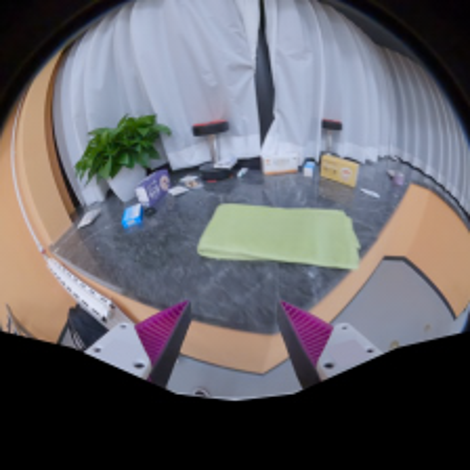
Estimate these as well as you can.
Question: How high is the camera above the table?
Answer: 30.4 cm

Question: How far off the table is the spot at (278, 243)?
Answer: 1.7 cm

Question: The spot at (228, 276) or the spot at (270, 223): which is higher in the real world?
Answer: The spot at (270, 223)

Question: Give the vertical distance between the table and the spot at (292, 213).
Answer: 2.6 cm

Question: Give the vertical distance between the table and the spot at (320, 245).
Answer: 1.6 cm

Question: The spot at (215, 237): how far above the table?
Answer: 2.0 cm

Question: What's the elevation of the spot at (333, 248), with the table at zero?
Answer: 1.6 cm

